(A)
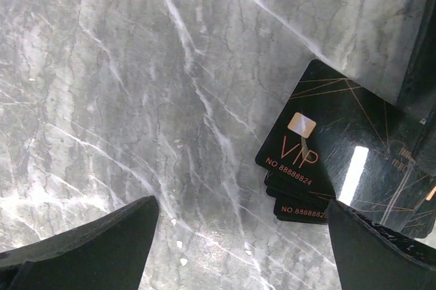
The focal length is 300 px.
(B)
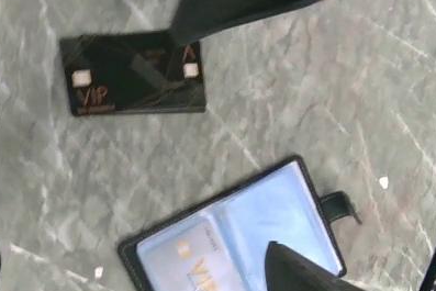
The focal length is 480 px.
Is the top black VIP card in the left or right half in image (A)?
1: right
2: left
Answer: 1
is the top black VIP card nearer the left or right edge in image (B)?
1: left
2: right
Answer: 1
